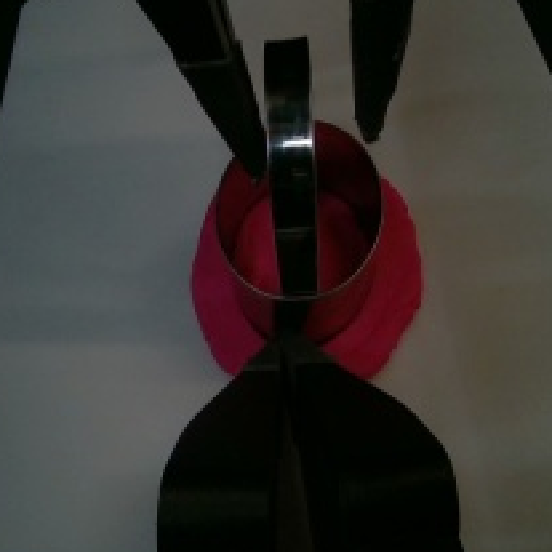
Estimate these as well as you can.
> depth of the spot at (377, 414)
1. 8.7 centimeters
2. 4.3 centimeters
1. 8.7 centimeters
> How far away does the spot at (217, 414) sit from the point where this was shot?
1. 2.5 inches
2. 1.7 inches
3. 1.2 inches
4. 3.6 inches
4. 3.6 inches
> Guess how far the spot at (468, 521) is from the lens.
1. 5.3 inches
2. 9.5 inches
1. 5.3 inches
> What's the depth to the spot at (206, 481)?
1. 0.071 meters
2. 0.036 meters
1. 0.071 meters
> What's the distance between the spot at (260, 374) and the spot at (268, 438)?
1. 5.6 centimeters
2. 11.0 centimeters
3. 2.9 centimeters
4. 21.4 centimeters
3. 2.9 centimeters
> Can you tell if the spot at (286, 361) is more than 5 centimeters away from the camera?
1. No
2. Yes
2. Yes
